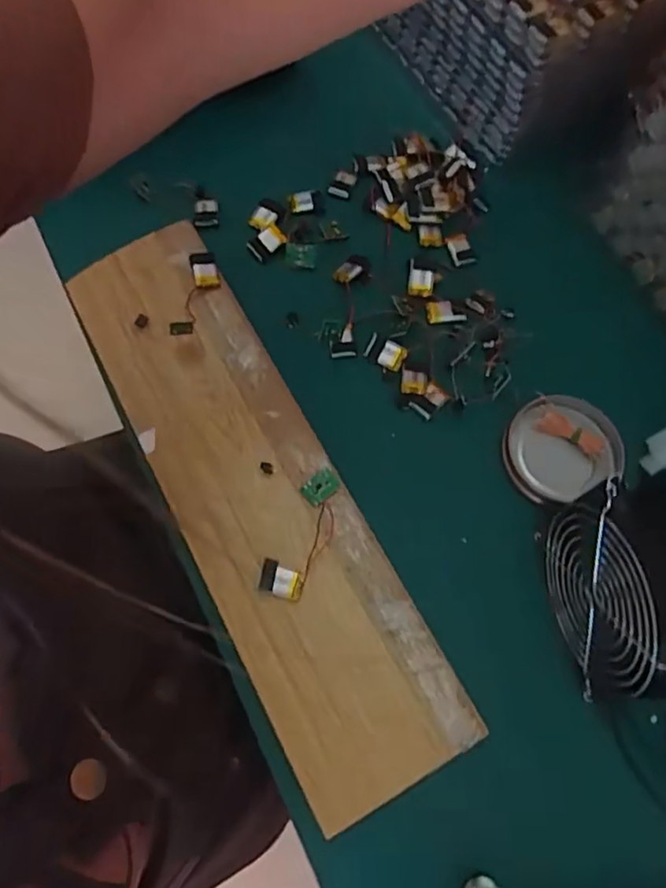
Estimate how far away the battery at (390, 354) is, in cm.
50.1
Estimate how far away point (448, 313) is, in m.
0.521
